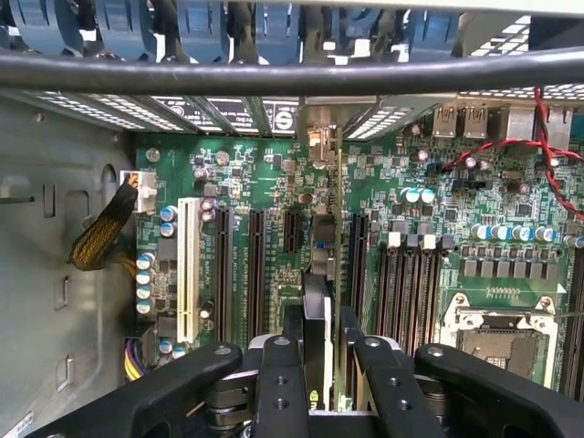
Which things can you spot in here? Circuit board, slots, cables, processor socket, metal case, gripper
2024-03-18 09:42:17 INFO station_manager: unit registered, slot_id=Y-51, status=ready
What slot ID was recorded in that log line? Y-51
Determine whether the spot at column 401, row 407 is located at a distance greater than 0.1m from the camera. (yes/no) no
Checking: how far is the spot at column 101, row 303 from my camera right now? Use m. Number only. 0.201
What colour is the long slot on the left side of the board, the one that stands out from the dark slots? That slot is a creamy white.
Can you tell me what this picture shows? A black gripper reaches into an open metal computer case, holding something over a circuit board with expansion slots and cables around it.
